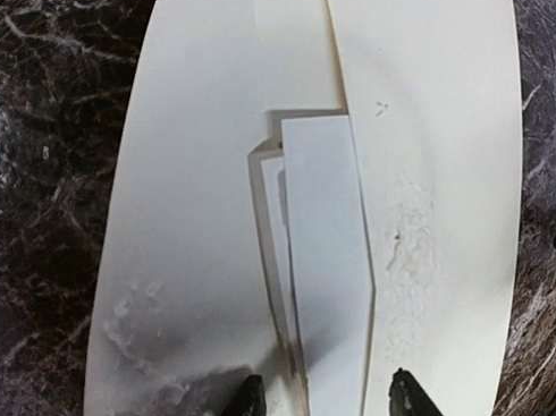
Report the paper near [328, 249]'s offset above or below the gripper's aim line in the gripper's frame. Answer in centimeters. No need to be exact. Move the gripper 3 cm up.
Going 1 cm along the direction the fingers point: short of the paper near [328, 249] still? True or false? true
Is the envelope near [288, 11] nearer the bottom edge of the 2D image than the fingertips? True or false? False.
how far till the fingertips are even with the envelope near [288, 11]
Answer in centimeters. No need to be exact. Something like 4 cm.
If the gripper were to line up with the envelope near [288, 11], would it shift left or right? Left, as far as I can tell.
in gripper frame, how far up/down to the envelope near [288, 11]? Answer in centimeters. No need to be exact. Move 9 cm up.
